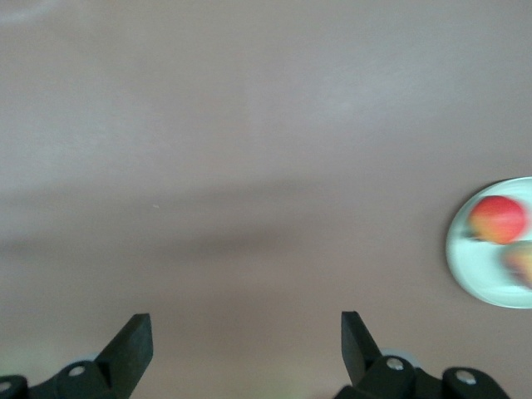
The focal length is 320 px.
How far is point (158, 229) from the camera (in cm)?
63.4
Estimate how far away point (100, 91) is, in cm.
59.0
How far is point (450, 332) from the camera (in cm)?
59.1
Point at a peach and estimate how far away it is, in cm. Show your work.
Pixel: (497, 219)
Endpoints: (492, 241), (504, 196)
Apparent span = √((504 − 492)² + (241 − 196)²) = 47 px
True span ≈ 7.3 cm
Distance = focal length × true span / apparent span = 320 × 7.3 / 47 = 49.7 cm
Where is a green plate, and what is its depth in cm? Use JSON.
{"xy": [474, 259], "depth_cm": 55.1}
